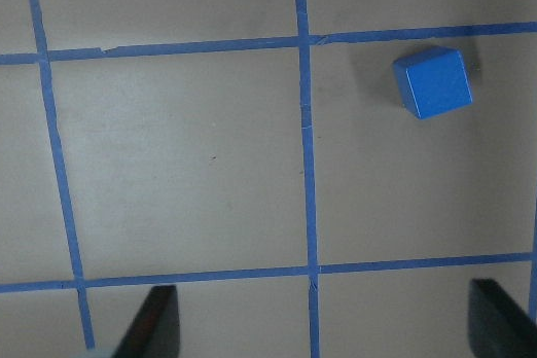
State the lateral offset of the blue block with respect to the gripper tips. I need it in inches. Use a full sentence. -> The sideways correction needed to align the end effector with the blue block is 4.4 inches to the right.
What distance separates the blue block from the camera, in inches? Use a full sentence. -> The picture puts the blue block at a depth of 16.2 inches.
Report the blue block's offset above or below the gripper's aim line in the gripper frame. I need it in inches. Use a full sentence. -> To line the gripper up with the blue block in its own frame, it must move 2.7 inches up.
